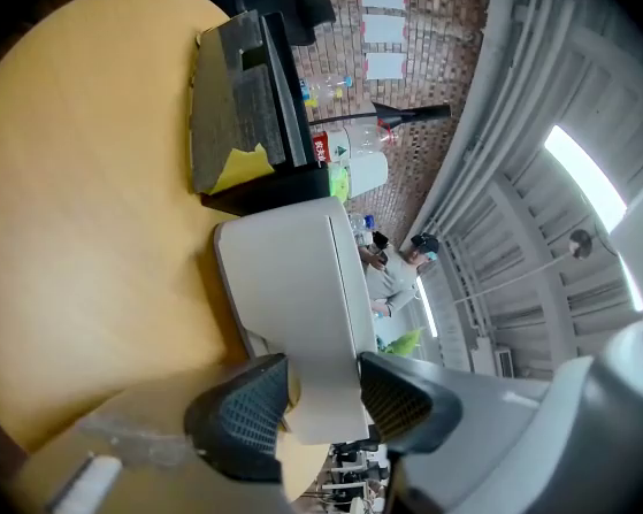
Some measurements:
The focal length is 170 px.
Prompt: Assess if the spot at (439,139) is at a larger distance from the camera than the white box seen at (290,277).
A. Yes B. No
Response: A.

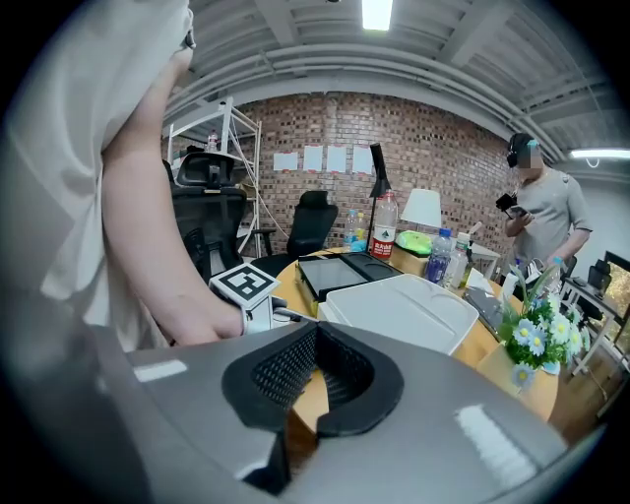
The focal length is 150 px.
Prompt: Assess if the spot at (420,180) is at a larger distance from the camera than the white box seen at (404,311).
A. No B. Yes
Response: B.

